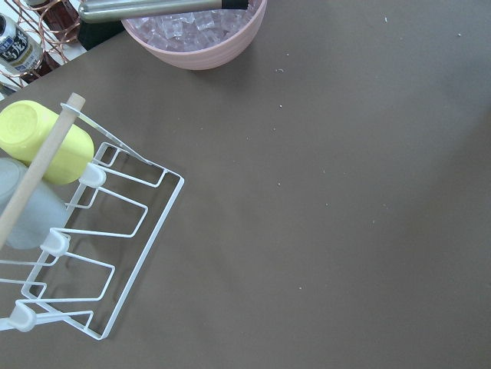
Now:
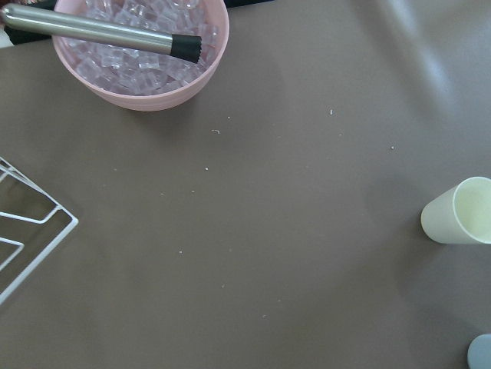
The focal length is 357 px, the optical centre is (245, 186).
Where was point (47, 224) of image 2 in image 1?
[161, 187]
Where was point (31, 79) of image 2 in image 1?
[110, 73]
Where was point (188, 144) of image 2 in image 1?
[258, 88]
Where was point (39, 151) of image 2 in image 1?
[135, 130]
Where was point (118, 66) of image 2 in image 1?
[180, 34]
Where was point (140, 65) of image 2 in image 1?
[198, 27]
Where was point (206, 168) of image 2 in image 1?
[280, 106]
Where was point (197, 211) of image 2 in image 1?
[283, 144]
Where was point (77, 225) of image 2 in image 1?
[184, 183]
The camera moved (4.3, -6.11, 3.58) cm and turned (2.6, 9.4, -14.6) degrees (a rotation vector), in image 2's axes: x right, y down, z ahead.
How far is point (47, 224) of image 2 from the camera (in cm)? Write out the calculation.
In image 1: (161, 187)
Lens distortion: small
Corrected for the turn = (161, 187) rotated by (-2.6, -9.4, 14.6) degrees = (97, 173)
Shift in y = 173 − 224 = -51 px
Pixels from centre = 173 − 186 = -13 px
Depth = (focal length × move down − pixels from centre × move ahead) / shift = (357 × (-6.11) − (-13) × 3.58) / (-51) = (-2181.27 − (-46.54)) / (-51) = -2134.73 / (-51) = 41.9 cm
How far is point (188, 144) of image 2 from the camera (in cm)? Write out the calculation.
In image 1: (258, 88)
Lens distortion: small
Corrected for the turn = (258, 88) rotated by (-2.6, -9.4, 14.6) degrees = (222, 104)
Shift in y = 104 − 144 = -40 px
Pixels from centre = 104 − 186 = -82 px
Depth = (focal length × move down − pixels from centre × move ahead) / shift = (357 × (-6.11) − (-82) × 3.58) / (-40) = (-2181.27 − (-293.56)) / (-40) = -1887.71 / (-40) = 47.2 cm
